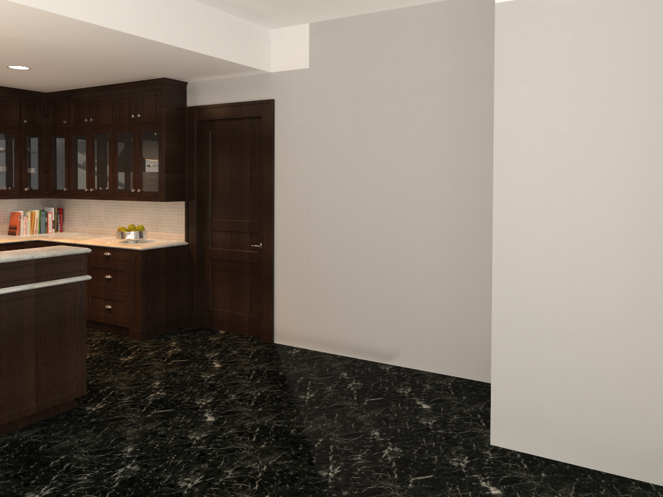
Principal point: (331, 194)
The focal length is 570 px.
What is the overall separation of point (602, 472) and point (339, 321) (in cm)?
249

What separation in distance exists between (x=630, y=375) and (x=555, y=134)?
1329 millimetres

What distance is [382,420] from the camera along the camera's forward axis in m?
3.71

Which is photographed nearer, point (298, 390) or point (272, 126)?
point (298, 390)

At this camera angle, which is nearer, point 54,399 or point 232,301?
point 54,399

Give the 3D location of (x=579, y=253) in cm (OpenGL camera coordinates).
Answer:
(135, -32, -311)

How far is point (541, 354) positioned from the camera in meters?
3.22

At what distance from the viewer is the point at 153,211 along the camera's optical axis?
20.7ft

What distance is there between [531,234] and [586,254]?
11.8 inches

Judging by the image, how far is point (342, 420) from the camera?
3701 mm

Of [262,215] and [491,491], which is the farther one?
[262,215]

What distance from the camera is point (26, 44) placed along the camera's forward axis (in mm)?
4372

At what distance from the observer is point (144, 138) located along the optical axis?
594 centimetres

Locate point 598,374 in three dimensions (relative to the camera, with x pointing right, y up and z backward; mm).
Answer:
(1433, -966, -3068)

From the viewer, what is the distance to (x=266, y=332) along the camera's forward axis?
5503mm

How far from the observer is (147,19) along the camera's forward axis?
4179 millimetres

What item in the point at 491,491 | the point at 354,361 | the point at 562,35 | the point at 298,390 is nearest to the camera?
the point at 491,491

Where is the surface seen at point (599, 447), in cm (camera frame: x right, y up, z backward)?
(144, -136, -307)

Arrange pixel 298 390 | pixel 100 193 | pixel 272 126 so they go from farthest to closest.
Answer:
1. pixel 100 193
2. pixel 272 126
3. pixel 298 390

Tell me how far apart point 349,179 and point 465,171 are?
104cm

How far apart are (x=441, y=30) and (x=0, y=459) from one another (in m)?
4.13

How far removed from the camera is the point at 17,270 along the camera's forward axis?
347 cm

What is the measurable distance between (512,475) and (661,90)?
2.14 metres
